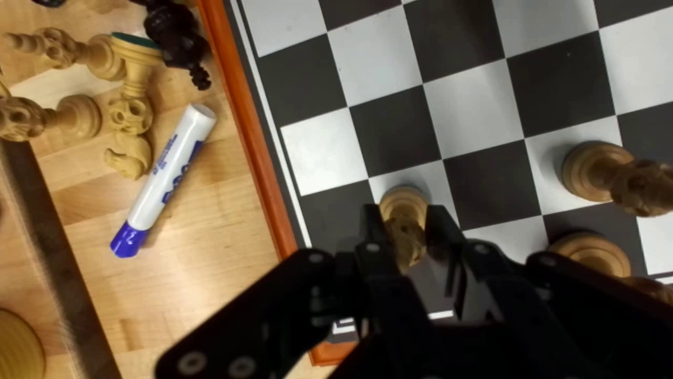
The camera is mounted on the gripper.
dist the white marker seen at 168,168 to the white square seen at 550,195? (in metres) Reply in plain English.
distance from the white marker seen at 168,168 to the white square seen at 550,195 is roughly 0.222 m

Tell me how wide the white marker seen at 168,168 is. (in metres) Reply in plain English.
Measured across, the white marker seen at 168,168 comes to 0.017 m.

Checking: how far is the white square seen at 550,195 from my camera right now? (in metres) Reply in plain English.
In this image, the depth of the white square seen at 550,195 is roughly 0.199 m.

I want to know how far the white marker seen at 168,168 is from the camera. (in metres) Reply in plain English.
Judging by eye, the white marker seen at 168,168 is 0.244 m from the camera.

